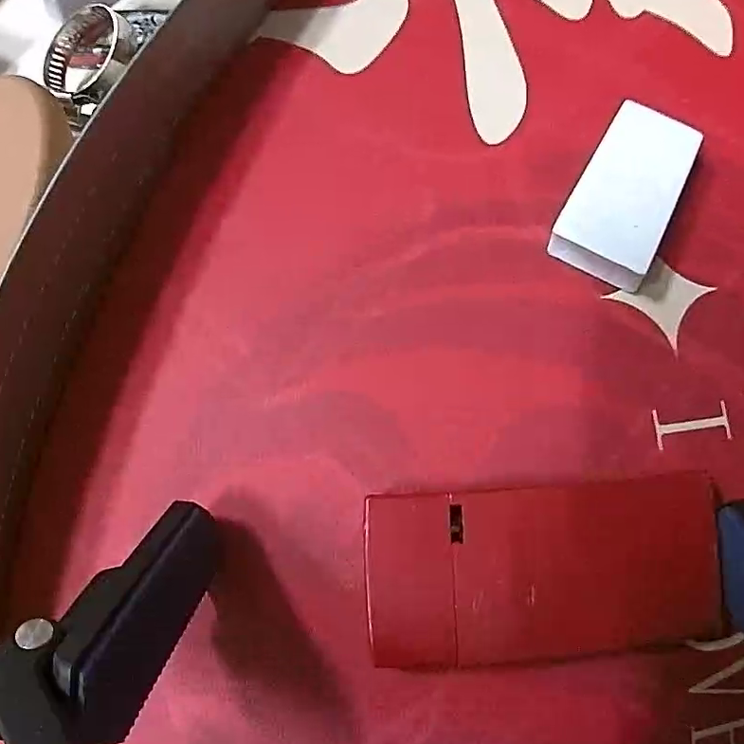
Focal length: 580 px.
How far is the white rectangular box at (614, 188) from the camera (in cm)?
13.3
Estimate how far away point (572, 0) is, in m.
0.173
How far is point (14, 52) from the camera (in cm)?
17.3
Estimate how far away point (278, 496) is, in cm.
11.4
